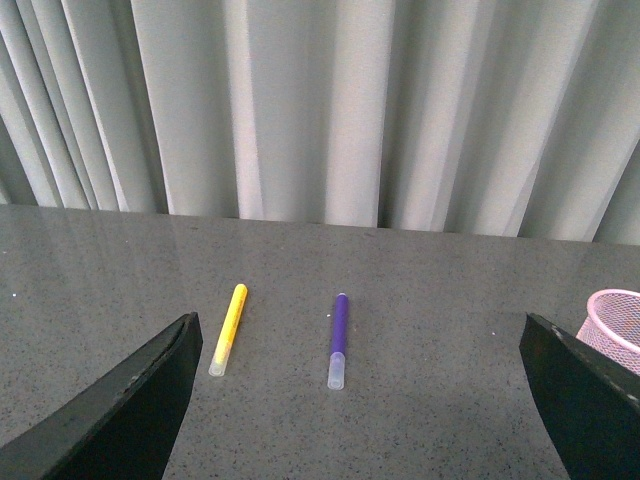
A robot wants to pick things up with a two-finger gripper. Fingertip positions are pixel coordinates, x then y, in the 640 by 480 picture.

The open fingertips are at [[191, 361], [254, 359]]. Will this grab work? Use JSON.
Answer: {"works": false, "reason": "off_balance"}

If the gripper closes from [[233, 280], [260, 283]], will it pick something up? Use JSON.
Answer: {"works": false, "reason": "misses"}

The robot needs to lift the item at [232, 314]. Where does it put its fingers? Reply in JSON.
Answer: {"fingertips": [[217, 323], [247, 325]]}

